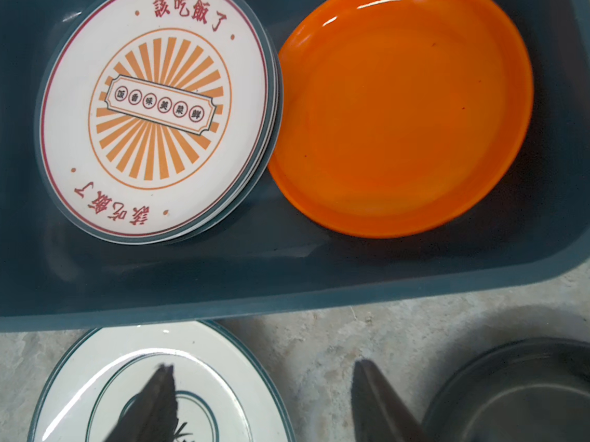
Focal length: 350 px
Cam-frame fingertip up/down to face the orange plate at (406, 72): up
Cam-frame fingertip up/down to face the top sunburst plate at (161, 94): up
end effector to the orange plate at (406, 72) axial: 16.4 centimetres
